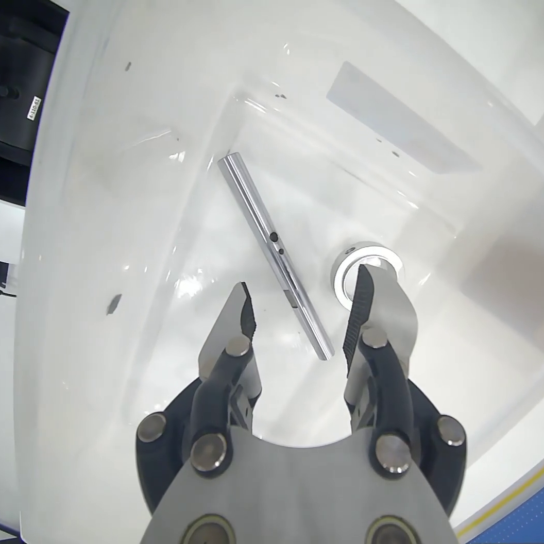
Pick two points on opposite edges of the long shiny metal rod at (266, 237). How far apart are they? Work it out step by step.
Real size ~ 16.6 cm
Endpoints: (226, 155), (326, 360)
Size in the image = sqrt((326 - 226)**2 + (360 - 155)**2) = 228 px
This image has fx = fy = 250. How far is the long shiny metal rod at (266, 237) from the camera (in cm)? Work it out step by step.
Depth = focal length * real size / size in the image = 250 * 16.6 / 228 = 18.2 cm
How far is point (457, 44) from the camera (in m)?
0.129
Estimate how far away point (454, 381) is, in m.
0.235
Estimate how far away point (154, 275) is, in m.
0.169
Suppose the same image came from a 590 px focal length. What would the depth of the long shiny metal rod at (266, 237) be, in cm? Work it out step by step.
Depth = focal length * real size / size in the image = 590 * 16.6 / 228 = 43.0 cm
